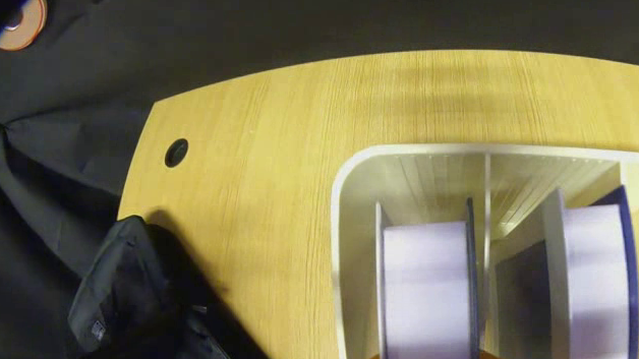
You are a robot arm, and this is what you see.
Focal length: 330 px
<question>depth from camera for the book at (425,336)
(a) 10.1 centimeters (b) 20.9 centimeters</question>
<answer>a</answer>
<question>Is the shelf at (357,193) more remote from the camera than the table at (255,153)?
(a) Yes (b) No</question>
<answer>b</answer>
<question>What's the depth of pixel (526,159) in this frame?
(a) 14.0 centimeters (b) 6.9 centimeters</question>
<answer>a</answer>
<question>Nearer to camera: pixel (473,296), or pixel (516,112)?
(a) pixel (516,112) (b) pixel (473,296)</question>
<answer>b</answer>
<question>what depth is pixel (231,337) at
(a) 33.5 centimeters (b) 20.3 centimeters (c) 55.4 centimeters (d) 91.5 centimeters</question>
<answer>a</answer>
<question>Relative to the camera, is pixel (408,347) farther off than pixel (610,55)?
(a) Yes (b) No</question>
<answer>b</answer>
